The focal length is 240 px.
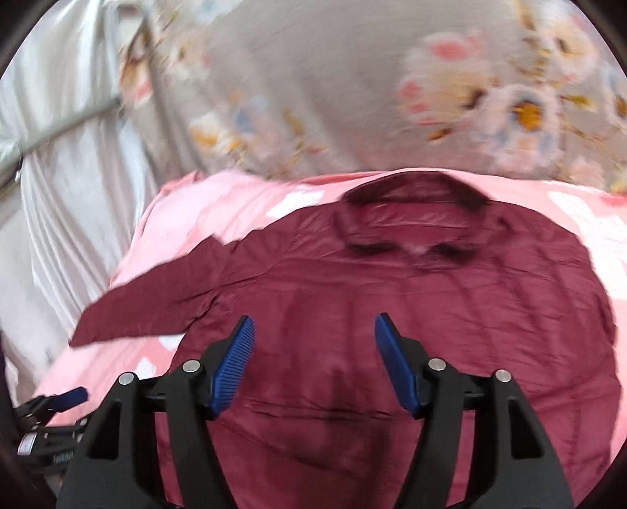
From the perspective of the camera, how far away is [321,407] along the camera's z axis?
0.141 m

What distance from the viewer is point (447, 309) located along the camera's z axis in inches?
7.17

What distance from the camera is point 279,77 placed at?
37.1 centimetres

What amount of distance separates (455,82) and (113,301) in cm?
69.5

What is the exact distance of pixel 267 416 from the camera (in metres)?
0.139

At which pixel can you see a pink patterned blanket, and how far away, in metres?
(188, 212), 0.435 metres

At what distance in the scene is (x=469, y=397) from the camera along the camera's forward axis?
0.057 metres

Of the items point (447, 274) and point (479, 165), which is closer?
point (447, 274)

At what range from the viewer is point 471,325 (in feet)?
0.525

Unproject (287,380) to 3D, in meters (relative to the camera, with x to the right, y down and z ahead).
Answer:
(-0.020, 0.095, 0.163)

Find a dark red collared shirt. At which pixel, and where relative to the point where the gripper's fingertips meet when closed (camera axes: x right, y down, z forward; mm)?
(392, 298), offset (72, 4, 82)

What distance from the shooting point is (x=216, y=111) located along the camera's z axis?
1.577 ft

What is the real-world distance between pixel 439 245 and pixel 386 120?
0.893 feet

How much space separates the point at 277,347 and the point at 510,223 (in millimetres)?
295

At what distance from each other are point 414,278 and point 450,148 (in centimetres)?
32.1

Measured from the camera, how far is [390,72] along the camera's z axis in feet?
0.983

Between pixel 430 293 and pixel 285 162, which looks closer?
pixel 430 293

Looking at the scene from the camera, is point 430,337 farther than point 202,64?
No

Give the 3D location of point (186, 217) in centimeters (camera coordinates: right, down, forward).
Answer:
(-25.0, -7.2, 42.7)
